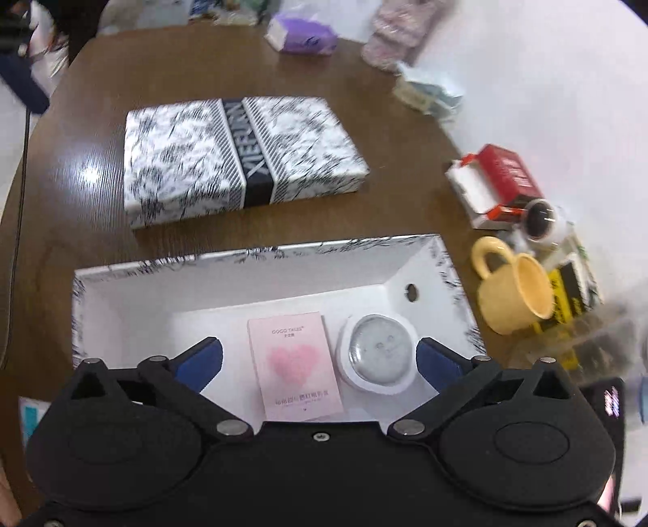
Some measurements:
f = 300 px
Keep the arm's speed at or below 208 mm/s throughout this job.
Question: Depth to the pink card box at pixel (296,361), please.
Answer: 24.8cm.

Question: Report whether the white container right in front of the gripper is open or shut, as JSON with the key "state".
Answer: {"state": "open"}

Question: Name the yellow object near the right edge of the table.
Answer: It is a yellow mug with a handle.

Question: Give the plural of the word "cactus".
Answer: Cacti or cactuses

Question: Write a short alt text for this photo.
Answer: Robot gripper over items on a brown table

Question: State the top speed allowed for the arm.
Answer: The arm may move at up to 208 mm/s.

